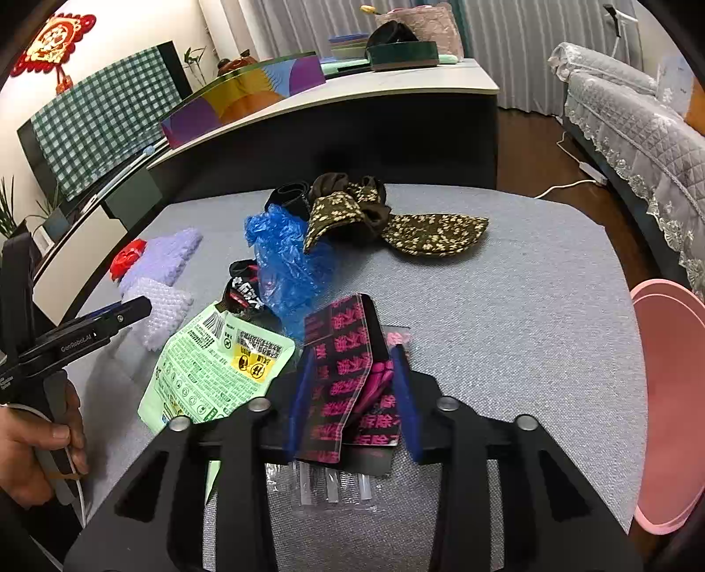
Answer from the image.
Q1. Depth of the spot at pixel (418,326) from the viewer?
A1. Roughly 150 mm.

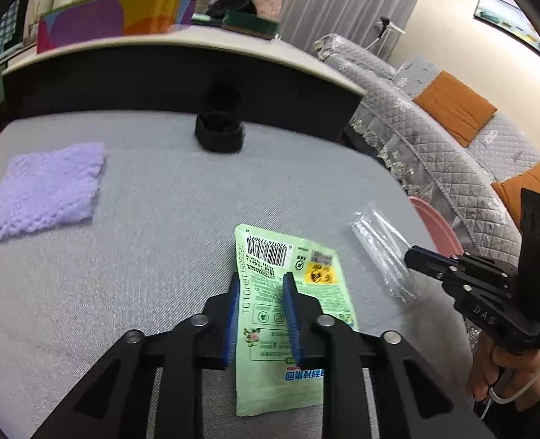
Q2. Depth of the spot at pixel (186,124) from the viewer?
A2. Roughly 231 mm.

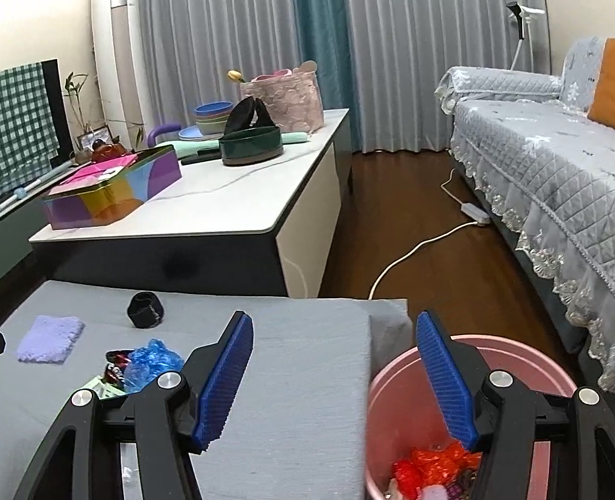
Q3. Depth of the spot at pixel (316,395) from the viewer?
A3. Roughly 281 mm.

